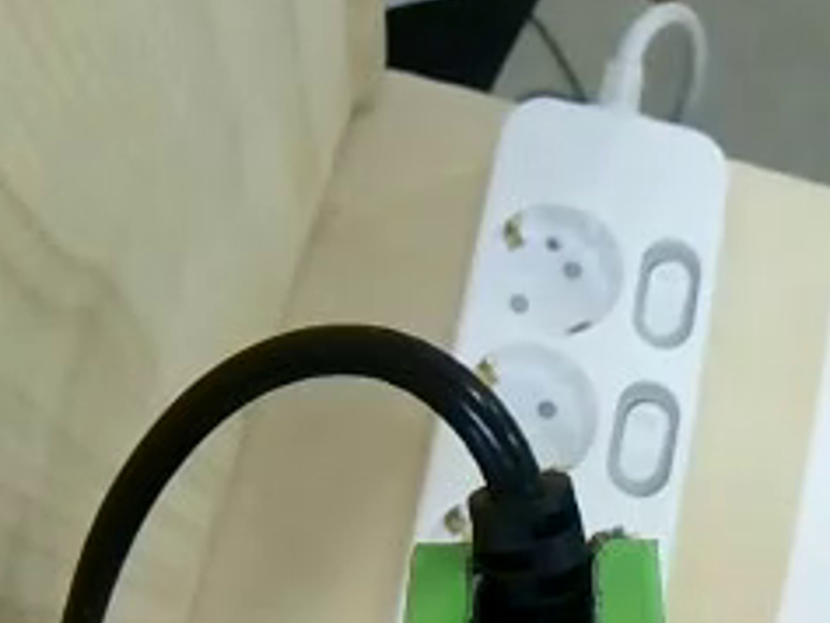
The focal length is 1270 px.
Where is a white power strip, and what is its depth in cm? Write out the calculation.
Pixel: (583, 323)
Opposite edges: (462, 315), (701, 351)
Apparent size = sqrt((701 - 462)^2 + (351 - 315)^2) = 242 px
Physical size ≈ 6.6 cm
Depth = focal length * physical size / apparent size = 1270 * 6.6 / 242 = 34.6 cm
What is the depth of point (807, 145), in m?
1.469
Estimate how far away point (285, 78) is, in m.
0.288
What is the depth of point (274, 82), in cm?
27.7
